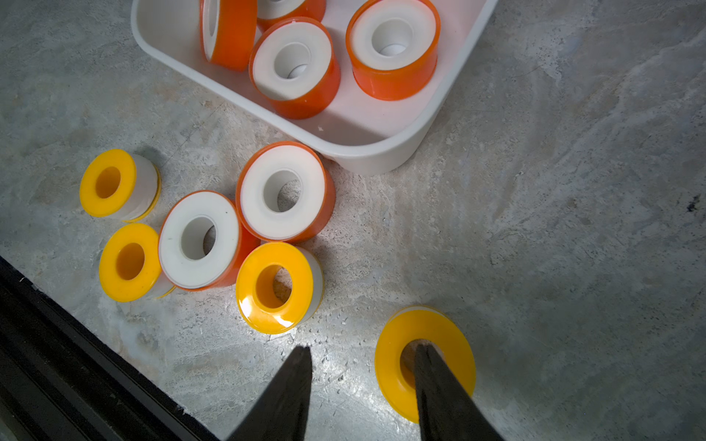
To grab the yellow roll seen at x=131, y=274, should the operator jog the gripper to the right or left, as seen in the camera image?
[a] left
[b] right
a
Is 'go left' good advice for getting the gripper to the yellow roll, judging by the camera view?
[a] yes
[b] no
a
